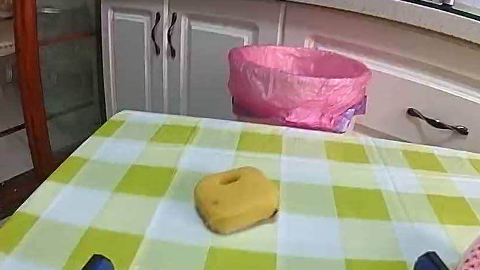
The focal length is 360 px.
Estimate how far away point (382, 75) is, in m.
0.68
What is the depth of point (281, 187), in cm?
38.2
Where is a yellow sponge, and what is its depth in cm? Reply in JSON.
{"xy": [234, 200], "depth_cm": 30.7}
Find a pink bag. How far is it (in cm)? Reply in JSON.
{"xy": [299, 85], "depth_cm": 51.2}
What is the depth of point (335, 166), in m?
0.43
